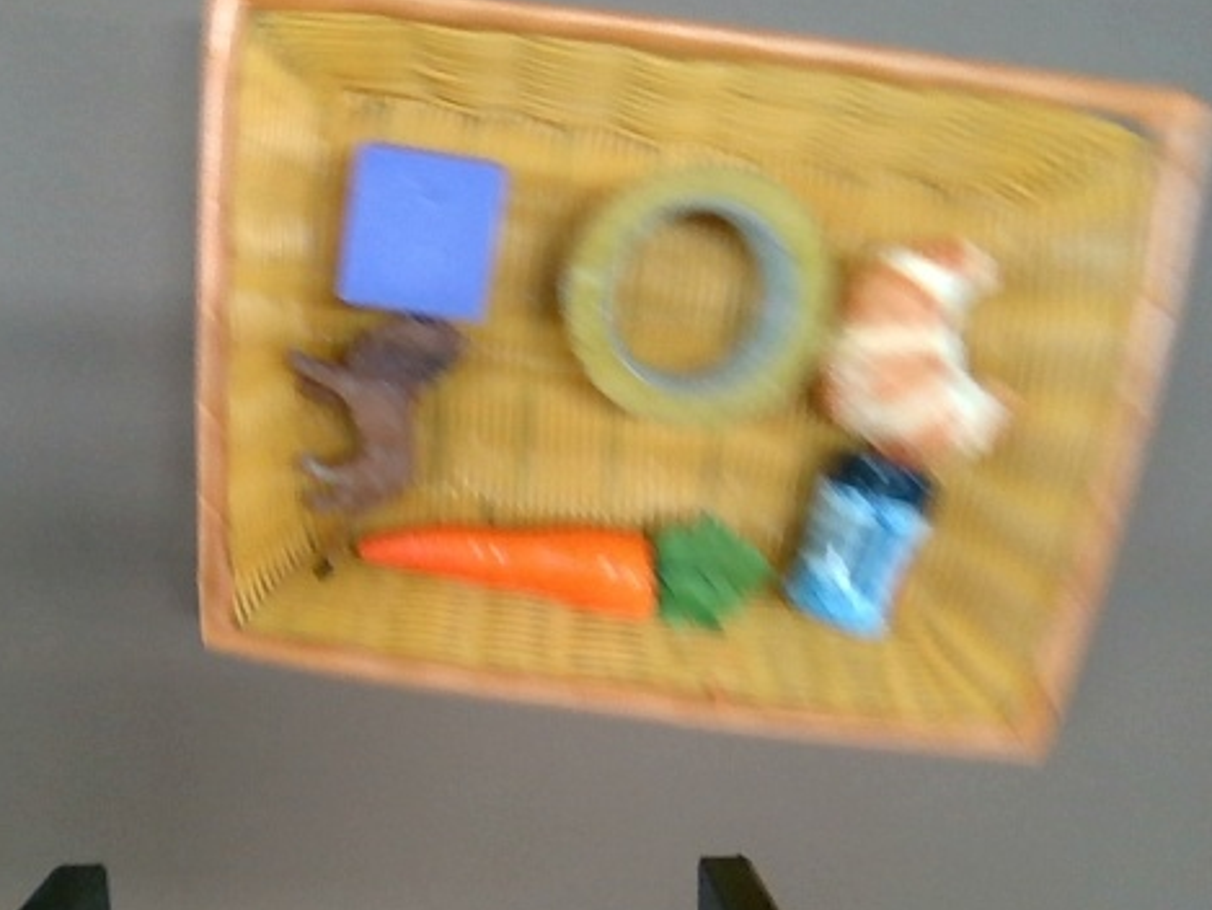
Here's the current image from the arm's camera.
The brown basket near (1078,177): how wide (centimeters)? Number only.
40.0
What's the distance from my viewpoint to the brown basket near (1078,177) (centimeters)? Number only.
42.0
